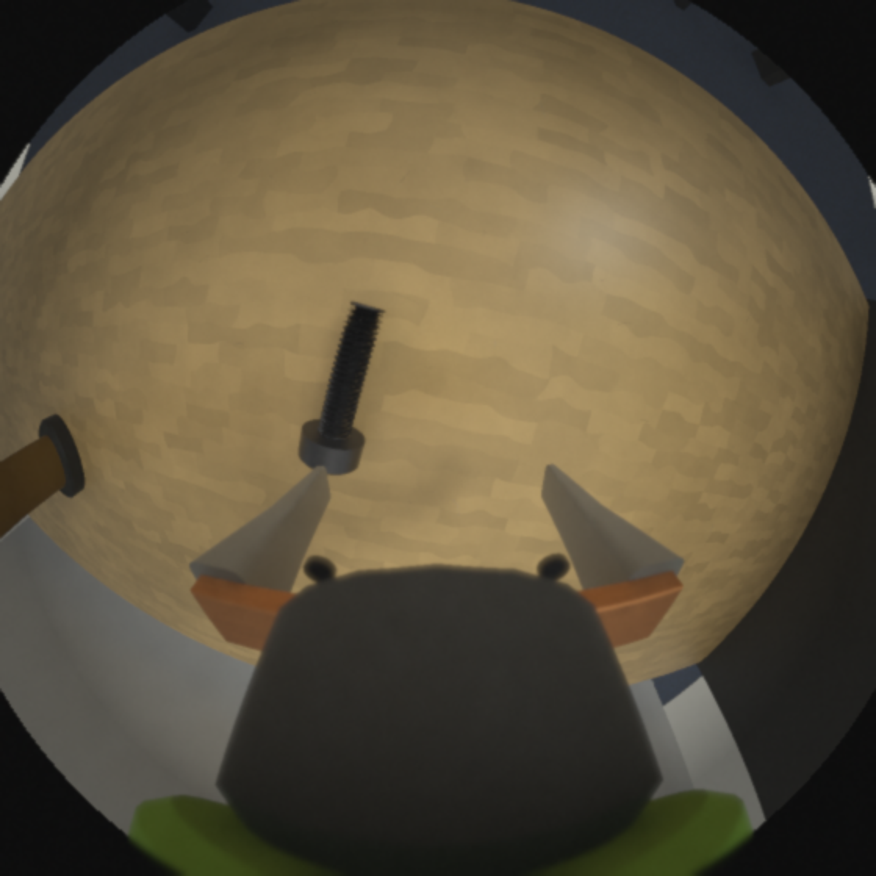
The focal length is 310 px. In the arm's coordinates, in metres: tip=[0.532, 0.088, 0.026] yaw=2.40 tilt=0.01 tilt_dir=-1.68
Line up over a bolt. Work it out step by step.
Bolt: pixel (343, 398)
Spot straight below the gripper: (436, 432)
Error right in the picture: about -0.039 m
Error up in the picture: about 0.024 m
Picture right, in the arm's axes = (cos(yaw), sin(yaw)) = (cos(2.40), sin(2.40)) = (-0.737, 0.675)
Picture up, in the arm's axes = (-sin(yaw), cos(yaw)) = (-0.675, -0.737)
Move = error right * picture right + error up * picture up = -0.039 * (-0.737, 0.675) + 0.024 * (-0.675, -0.737) = (0.013, -0.044) m
New position = tip + move = (0.532, 0.088) + (0.013, -0.044) = (0.545, 0.044) m
Length of the move = sqrt(0.013^2 + (-0.044)^2) = 0.046 m
Lined up before moving (within 0.02 m)? 0.046 >= 0.02, so no
